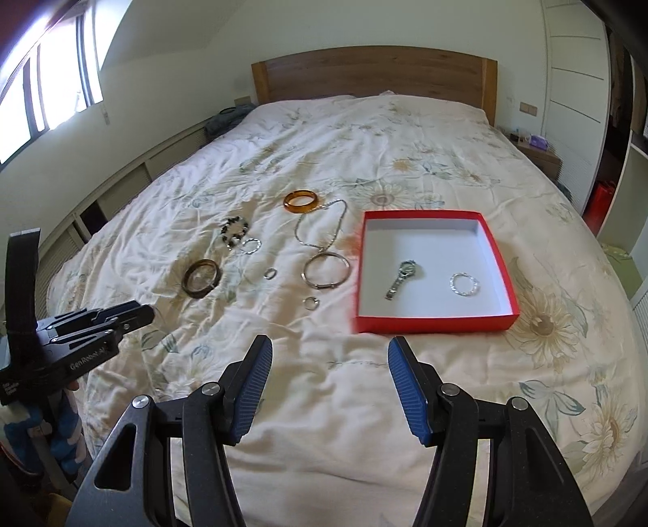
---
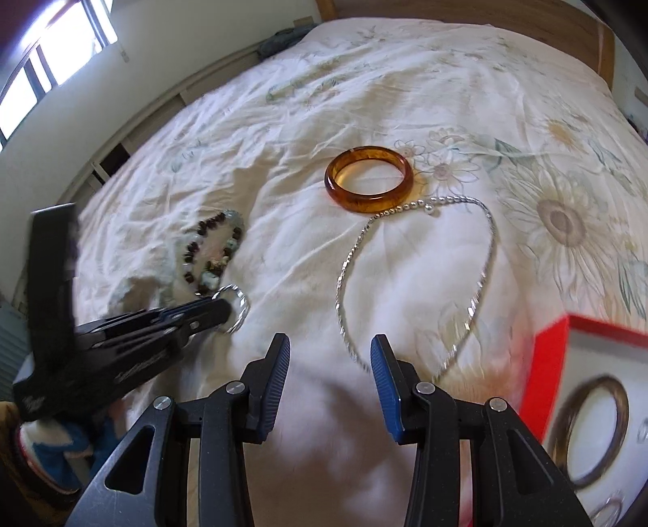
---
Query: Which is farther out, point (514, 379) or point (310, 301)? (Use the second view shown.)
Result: point (310, 301)
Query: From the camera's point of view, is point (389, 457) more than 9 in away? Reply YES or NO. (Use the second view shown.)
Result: NO
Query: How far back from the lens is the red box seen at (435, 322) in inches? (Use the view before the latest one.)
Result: approx. 10.3 in
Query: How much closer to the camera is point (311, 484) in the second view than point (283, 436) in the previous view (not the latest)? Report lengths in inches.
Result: 4.3 in
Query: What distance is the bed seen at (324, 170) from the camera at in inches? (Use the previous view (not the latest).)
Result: approx. 24.4 in
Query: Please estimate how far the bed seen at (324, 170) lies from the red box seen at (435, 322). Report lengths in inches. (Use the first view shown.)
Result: approx. 19.9 in
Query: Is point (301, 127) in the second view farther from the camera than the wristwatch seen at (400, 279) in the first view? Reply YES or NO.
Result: NO
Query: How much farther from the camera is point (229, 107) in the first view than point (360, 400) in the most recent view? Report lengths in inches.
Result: 64.8 in
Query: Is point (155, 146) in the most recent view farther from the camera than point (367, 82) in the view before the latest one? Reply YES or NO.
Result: NO
